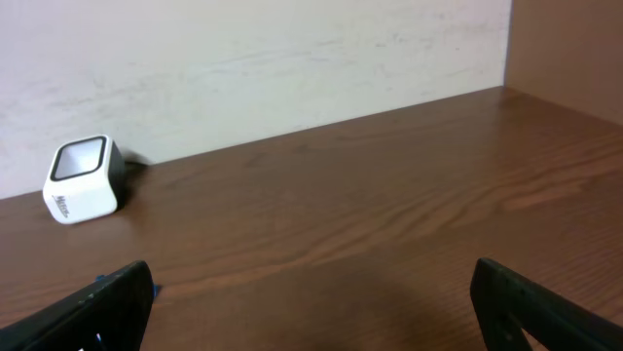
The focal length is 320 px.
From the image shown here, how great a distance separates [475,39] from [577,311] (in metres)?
0.665

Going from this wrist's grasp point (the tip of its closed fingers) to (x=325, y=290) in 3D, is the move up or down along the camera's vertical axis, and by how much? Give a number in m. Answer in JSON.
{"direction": "down", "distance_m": 0.072}

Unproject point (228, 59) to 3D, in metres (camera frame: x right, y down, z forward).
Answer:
(-0.137, -0.194, 0.536)

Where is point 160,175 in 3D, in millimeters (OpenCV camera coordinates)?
(-259, 3, 549)

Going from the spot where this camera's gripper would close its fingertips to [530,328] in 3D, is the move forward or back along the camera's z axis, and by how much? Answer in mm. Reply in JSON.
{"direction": "back", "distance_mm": 22}

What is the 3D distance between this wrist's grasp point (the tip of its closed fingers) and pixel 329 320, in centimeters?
19.1

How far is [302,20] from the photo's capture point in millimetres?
531

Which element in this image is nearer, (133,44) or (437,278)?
(437,278)

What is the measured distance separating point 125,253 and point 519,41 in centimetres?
74.0

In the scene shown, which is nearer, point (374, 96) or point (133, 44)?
point (133, 44)

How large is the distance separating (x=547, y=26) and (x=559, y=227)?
40.5 cm

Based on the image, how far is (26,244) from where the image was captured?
43.5 cm

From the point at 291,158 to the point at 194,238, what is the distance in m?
0.207

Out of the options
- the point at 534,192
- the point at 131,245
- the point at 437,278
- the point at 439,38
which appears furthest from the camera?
the point at 439,38

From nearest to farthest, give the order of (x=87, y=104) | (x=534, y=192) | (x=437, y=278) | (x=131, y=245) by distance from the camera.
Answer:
(x=437, y=278)
(x=534, y=192)
(x=131, y=245)
(x=87, y=104)

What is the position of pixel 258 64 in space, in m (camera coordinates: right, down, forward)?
(-0.087, -0.190, 0.550)

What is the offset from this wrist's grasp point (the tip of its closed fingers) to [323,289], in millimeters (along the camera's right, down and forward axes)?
(14, 71, 197)

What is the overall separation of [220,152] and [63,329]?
1.803 feet

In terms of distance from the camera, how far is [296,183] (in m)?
0.457

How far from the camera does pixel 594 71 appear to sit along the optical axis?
1.548ft

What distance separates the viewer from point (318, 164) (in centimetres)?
49.5

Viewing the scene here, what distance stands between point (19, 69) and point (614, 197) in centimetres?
80.8

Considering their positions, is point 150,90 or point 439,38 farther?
point 439,38

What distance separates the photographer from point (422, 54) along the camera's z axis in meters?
0.598

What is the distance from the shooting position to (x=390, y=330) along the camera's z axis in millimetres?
248

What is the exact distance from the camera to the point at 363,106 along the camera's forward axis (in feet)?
2.049

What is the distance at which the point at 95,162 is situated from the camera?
0.470 metres
